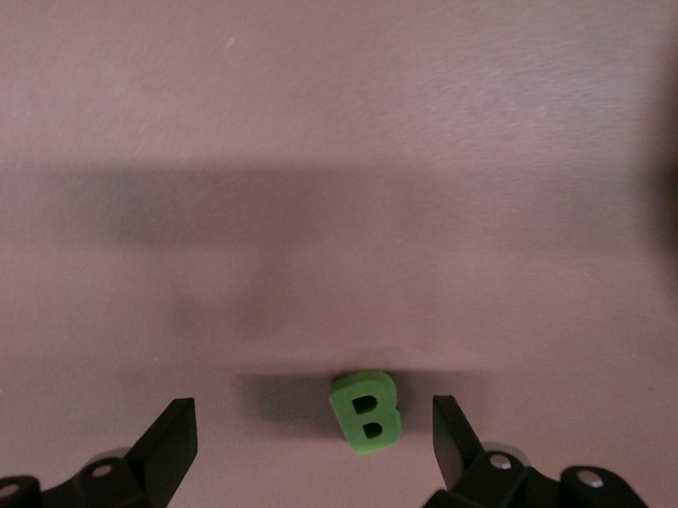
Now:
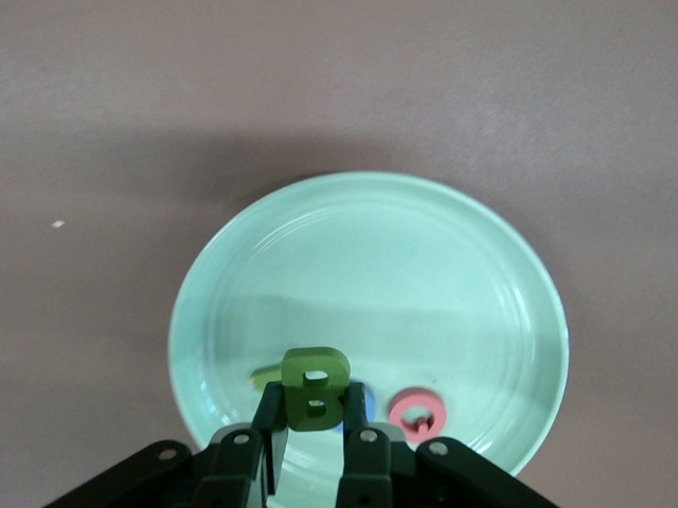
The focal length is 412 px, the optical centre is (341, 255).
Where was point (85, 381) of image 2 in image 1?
[468, 235]
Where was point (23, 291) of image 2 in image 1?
[383, 73]
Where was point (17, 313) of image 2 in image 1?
[366, 117]
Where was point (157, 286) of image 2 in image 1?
[632, 37]
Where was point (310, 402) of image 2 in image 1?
moved
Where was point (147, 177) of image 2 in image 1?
out of view
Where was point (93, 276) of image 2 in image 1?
[515, 31]
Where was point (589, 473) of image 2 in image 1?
out of view
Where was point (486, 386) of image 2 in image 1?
out of view
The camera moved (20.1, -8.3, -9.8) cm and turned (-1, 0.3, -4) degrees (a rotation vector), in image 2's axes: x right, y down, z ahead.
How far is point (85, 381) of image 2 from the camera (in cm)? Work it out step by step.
Same point in image 1: (468, 235)
Lens distortion: small
Corrected for the turn = (468, 235) rotated by (1, -0.3, 4) degrees = (467, 237)
Disparity in x = 467 - 85 = 382 px
Pixels from centre = 467 - 341 = 126 px
Depth = (focal length * move right - pixels from centre * move ahead) / disparity = (412 * 20.1 - 126 * (-9.8)) / 382 = (8281.2 - (-1234.8)) / 382 = 9516 / 382 = 24.9 cm
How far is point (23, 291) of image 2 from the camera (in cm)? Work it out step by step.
Same point in image 1: (383, 73)
Lens distortion: small
Corrected for the turn = (383, 73) rotated by (1, -0.3, 4) degrees = (394, 68)
Disparity in x = 394 - 23 = 371 px
Pixels from centre = 394 - 341 = 53 px
Depth = (focal length * move right - pixels from centre * move ahead) / disparity = (412 * 20.1 - 53 * (-9.8)) / 371 = (8281.2 - (-519.4)) / 371 = 8800.6 / 371 = 23.7 cm
